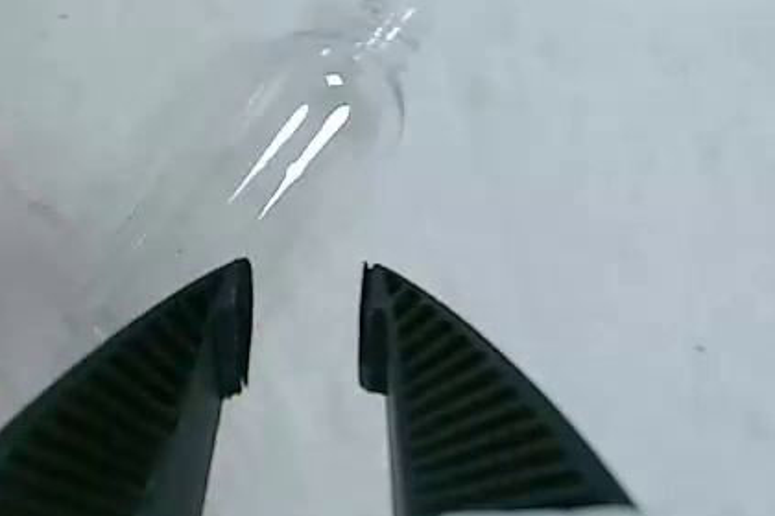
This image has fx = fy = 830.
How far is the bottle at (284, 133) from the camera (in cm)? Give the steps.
True size ~ 13.2 cm
Edge pixels: (84, 338), (407, 9)
Size in pixels = sqrt((407 - 84)**2 + (338 - 9)**2) = 461 px
Distance = focal length * true size / size in pixels = 830 * 13.2 / 461 = 23.8 cm
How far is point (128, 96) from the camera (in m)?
0.243
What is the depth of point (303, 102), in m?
0.240
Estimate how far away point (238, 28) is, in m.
0.245
